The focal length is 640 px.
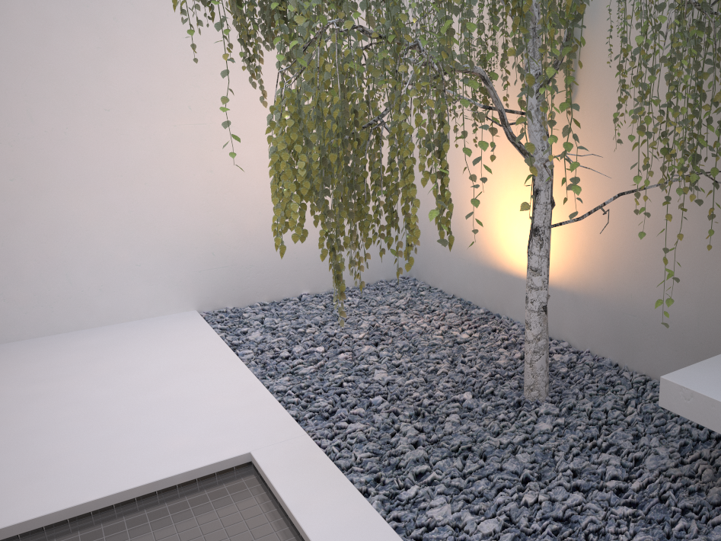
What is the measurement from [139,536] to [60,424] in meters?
0.97

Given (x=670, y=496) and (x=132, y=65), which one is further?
(x=132, y=65)

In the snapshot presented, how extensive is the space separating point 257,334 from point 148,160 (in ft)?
4.00

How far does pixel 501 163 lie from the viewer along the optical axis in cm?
368

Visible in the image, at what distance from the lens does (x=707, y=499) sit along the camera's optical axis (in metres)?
1.83

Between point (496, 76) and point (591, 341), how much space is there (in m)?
1.39

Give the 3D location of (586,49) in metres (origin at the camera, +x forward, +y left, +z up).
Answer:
(2.90, -1.00, 1.03)

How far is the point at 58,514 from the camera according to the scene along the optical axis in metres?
2.35

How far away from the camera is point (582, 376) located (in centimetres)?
291

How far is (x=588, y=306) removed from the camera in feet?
10.3

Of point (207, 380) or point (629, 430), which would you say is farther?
point (207, 380)

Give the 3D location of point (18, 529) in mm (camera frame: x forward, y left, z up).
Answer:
(2319, 1008, -813)

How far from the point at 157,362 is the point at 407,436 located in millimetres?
1599

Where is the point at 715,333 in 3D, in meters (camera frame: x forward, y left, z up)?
(2.38, -1.44, -0.25)

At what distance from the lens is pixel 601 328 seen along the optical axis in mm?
3047

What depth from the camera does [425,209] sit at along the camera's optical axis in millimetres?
4639

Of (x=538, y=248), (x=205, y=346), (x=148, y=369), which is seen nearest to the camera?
(x=538, y=248)

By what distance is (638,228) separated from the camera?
272cm

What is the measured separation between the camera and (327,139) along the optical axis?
1.66 m

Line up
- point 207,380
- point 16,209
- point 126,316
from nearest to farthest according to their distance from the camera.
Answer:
point 207,380, point 16,209, point 126,316

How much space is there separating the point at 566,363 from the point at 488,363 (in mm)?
408

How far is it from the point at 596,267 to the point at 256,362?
1.81m
